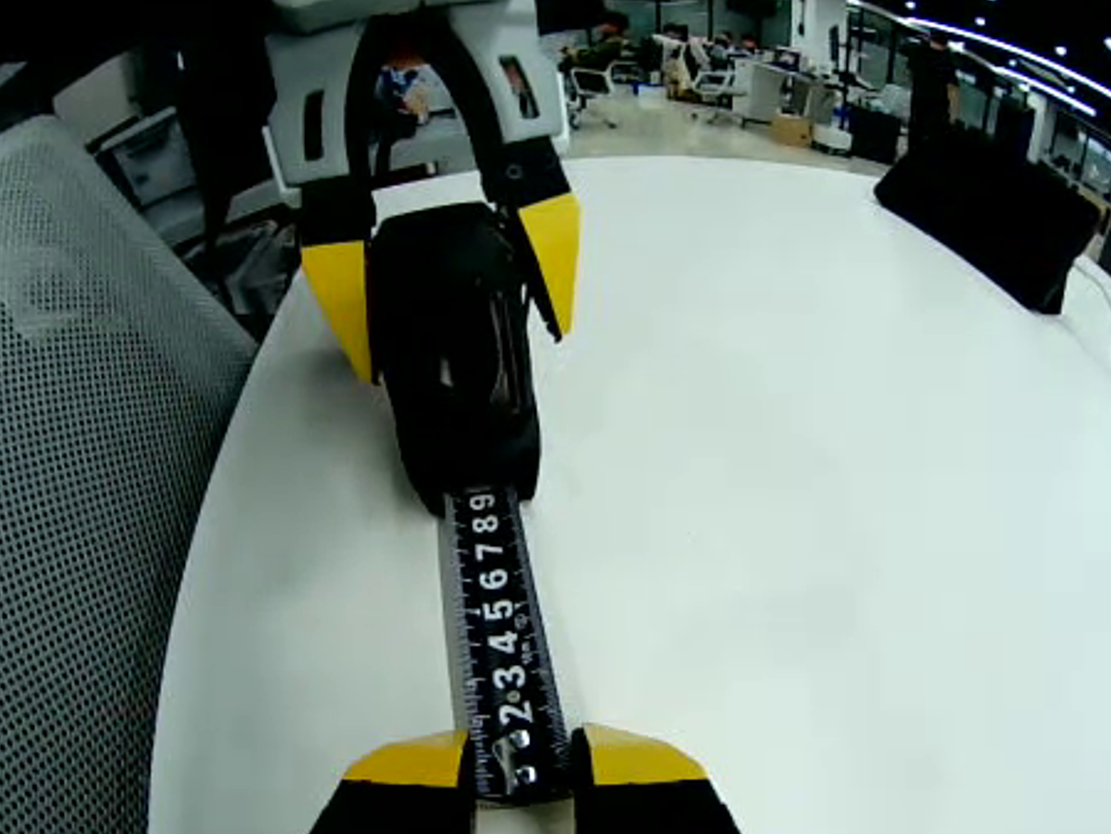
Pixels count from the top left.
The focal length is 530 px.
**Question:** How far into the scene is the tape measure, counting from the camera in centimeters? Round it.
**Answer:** 14

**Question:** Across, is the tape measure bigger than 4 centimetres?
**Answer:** no

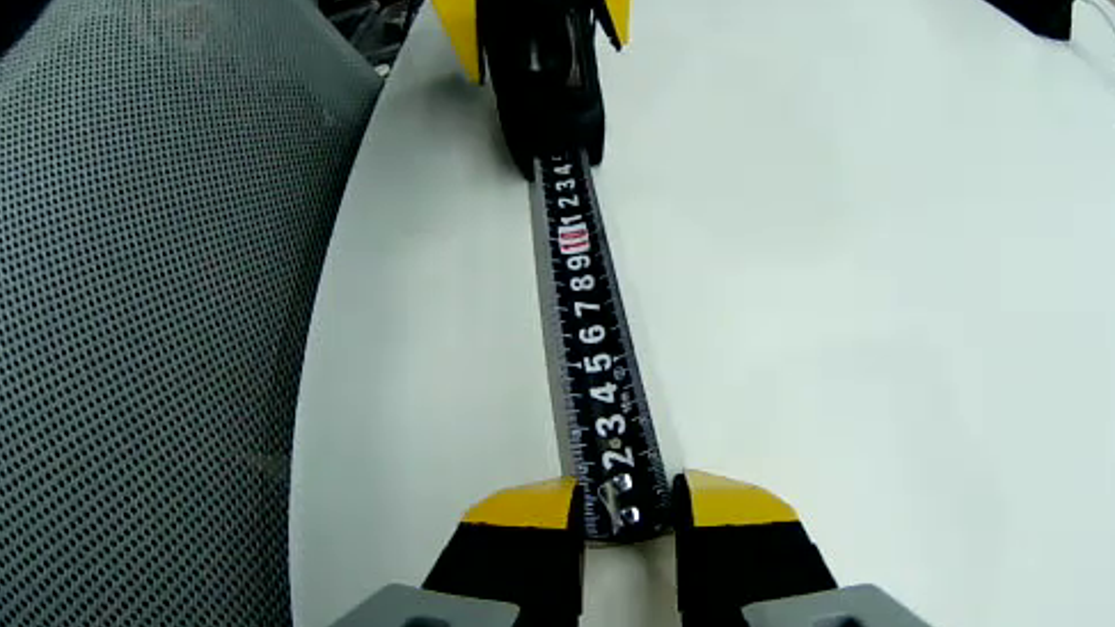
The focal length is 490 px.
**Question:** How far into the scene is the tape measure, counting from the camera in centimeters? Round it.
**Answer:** 12

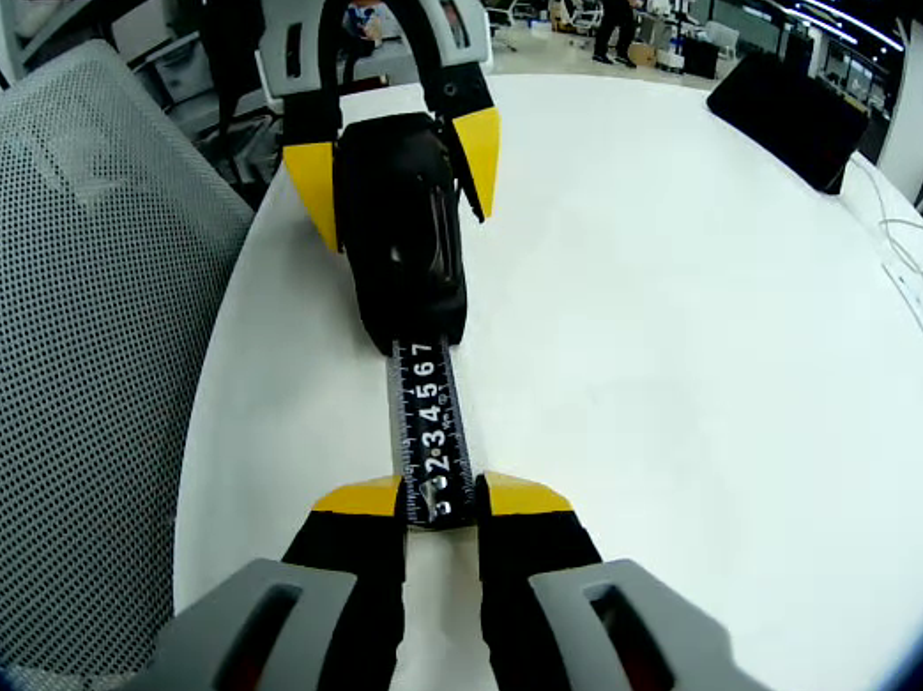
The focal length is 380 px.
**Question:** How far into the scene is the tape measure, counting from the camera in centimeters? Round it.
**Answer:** 13

